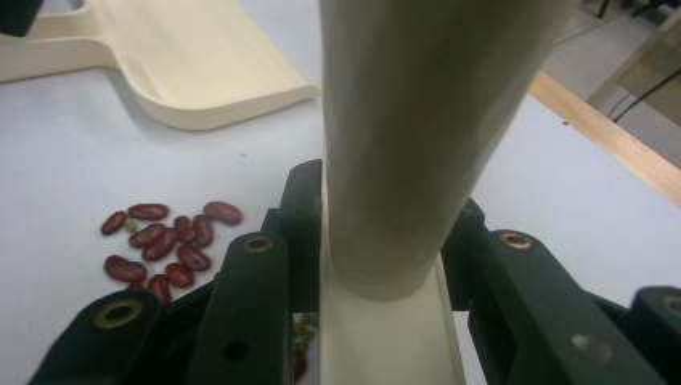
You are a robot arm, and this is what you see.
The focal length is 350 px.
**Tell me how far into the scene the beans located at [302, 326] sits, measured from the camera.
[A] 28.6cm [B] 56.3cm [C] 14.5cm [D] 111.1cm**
C

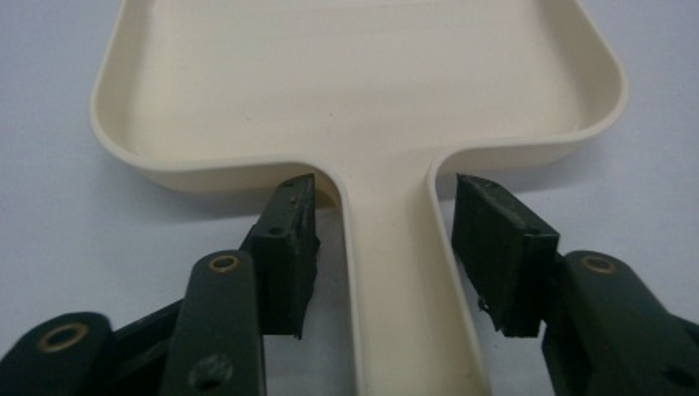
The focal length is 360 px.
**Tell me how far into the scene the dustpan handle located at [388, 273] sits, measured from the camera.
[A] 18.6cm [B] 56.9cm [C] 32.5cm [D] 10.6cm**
D

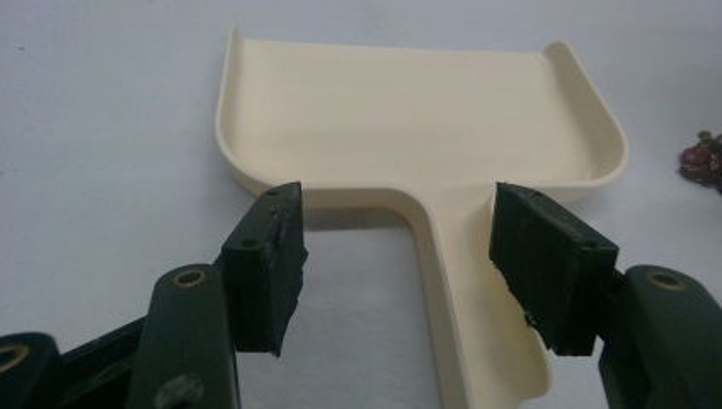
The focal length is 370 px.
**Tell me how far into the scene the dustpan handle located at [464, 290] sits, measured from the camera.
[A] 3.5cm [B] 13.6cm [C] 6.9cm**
B

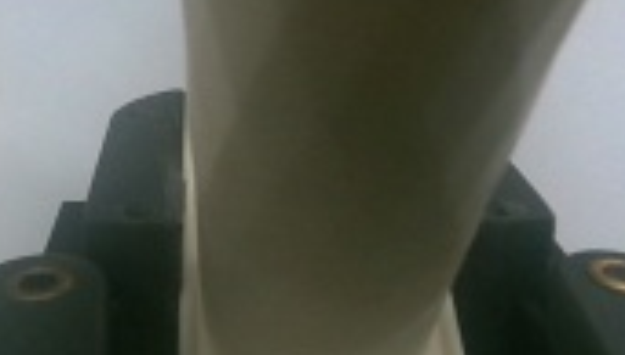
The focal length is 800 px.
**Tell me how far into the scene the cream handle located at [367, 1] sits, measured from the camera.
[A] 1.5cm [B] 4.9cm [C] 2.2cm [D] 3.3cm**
B

